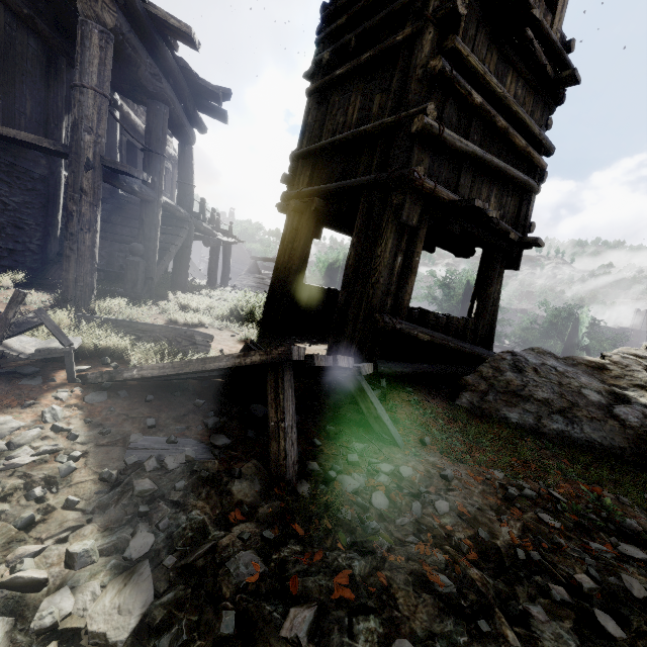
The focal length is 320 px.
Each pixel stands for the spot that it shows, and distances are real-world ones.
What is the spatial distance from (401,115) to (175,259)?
291 inches

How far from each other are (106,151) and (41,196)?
2899 mm

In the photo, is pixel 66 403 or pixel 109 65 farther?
pixel 109 65

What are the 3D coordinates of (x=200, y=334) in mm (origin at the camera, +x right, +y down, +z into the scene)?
(-1481, 128, 3900)

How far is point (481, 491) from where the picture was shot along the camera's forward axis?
2447 mm

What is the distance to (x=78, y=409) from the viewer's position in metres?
2.46

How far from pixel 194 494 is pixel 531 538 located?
2.10 metres

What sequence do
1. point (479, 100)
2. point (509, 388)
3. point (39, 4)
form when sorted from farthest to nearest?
1. point (39, 4)
2. point (479, 100)
3. point (509, 388)

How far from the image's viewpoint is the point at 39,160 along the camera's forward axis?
21.5ft

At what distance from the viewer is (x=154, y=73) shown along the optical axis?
6.24m

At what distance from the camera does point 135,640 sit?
4.11ft

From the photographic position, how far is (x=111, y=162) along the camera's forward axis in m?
4.96

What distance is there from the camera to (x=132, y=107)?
9906 millimetres

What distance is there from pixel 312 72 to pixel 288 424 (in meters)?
7.50

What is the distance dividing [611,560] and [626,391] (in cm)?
347

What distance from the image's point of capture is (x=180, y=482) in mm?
1926

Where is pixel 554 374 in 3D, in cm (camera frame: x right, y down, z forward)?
(322, 71, 451)

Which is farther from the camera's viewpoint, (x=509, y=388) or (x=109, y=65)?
(x=109, y=65)

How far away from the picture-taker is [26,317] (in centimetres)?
281

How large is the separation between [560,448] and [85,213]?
711 centimetres

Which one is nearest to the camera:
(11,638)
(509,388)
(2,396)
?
(11,638)

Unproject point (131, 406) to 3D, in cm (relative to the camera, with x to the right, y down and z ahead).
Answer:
(-157, 68, 265)
